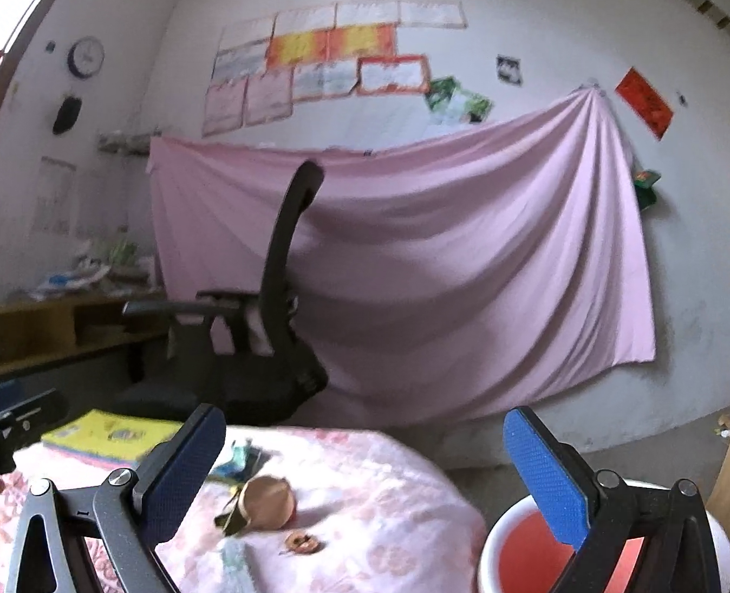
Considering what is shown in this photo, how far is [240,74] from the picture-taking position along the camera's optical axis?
1145 millimetres

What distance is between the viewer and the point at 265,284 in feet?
2.009

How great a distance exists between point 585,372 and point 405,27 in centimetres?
156.3

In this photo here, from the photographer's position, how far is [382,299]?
3.414 feet

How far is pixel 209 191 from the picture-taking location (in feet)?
3.528

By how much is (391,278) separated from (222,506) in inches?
34.27

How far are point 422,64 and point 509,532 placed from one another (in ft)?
4.671

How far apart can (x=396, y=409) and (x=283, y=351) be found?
550 millimetres

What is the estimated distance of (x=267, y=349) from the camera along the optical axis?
1053mm

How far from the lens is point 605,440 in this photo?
3.370 feet

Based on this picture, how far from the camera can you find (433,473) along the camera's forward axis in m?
0.330

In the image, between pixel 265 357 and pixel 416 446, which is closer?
pixel 265 357

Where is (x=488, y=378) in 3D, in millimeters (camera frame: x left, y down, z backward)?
(-407, 266, -1021)

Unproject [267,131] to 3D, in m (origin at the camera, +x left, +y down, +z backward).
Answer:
(0.372, -0.640, -1.139)

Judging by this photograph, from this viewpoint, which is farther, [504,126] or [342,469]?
[504,126]

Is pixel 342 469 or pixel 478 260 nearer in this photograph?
pixel 342 469

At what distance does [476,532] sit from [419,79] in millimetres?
1354

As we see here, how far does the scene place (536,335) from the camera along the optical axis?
99.4cm

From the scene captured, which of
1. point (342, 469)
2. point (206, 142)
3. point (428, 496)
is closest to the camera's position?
point (428, 496)

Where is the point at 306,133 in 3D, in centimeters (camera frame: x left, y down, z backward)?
(21.4, -60.9, -112.4)

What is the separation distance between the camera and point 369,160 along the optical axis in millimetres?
1032

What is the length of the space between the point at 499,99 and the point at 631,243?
0.741 m

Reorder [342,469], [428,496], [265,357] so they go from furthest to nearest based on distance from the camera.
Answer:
[265,357]
[342,469]
[428,496]
